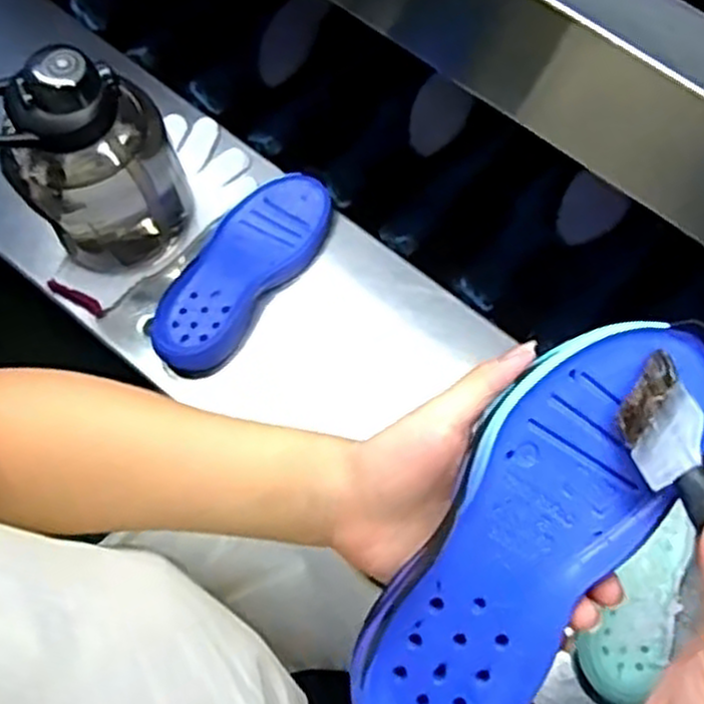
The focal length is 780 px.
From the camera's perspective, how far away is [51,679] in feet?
0.79

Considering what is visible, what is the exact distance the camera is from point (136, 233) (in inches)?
28.84

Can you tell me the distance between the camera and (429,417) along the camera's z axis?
35.0 cm

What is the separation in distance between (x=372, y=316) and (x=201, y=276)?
0.16m

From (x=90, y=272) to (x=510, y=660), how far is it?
558 millimetres

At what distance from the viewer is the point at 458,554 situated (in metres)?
0.35

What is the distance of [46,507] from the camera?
369mm

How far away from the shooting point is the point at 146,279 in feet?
2.48

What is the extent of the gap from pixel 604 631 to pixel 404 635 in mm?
350

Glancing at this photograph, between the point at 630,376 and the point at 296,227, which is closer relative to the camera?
the point at 630,376

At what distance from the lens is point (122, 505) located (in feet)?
1.23

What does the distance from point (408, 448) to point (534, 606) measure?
0.283 ft

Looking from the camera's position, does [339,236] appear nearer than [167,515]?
No

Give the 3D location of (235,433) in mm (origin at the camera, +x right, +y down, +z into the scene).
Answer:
(-52, 36, 373)

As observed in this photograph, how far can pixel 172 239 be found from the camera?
2.458 feet

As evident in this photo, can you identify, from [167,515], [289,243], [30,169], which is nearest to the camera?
[167,515]

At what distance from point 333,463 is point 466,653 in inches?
3.91

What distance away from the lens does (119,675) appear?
270 mm

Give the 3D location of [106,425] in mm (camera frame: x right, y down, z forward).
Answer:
(-109, 31, 370)

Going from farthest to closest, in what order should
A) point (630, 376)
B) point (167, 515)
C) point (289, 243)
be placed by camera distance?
point (289, 243)
point (167, 515)
point (630, 376)

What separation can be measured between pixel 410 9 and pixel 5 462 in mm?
581

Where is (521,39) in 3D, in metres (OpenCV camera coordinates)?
(0.178, -0.327, 0.773)

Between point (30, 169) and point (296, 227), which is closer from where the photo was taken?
point (30, 169)
